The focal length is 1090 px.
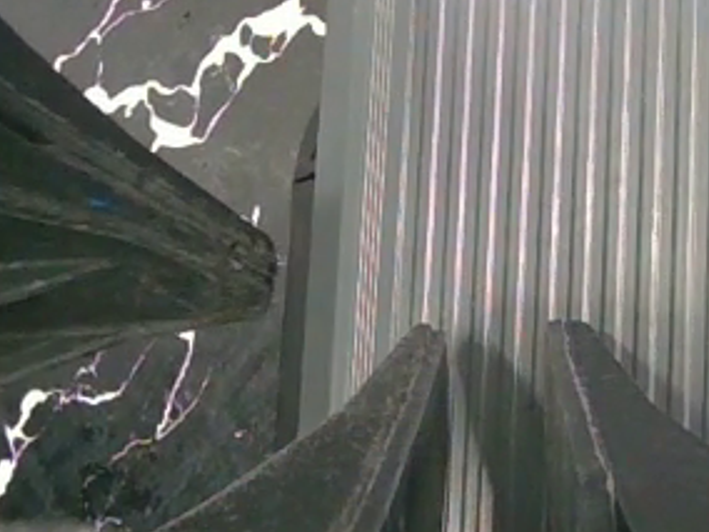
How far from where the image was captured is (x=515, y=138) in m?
0.159

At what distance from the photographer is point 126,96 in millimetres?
327

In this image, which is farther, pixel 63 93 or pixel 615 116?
pixel 63 93

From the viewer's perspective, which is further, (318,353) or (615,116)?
(318,353)

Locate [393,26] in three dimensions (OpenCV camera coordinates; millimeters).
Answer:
(6, -38, 169)

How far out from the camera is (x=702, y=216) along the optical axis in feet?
0.478

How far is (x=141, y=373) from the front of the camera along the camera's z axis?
0.316 metres

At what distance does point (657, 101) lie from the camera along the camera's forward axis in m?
0.149

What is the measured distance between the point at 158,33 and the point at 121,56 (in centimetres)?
1.4

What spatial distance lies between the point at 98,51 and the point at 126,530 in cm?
13.9

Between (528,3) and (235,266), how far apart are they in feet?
0.255

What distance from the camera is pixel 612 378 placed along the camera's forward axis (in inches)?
4.65

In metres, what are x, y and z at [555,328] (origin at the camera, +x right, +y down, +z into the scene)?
(0.027, 0.008, 0.141)

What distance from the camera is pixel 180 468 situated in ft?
1.007

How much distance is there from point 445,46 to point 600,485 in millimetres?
90

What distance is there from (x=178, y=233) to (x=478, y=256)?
0.059 meters

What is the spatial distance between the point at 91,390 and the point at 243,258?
13.2 cm

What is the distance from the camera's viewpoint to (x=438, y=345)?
0.456ft

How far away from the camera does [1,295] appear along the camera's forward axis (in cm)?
18.3

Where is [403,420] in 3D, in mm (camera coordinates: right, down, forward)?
(5, 16, 113)
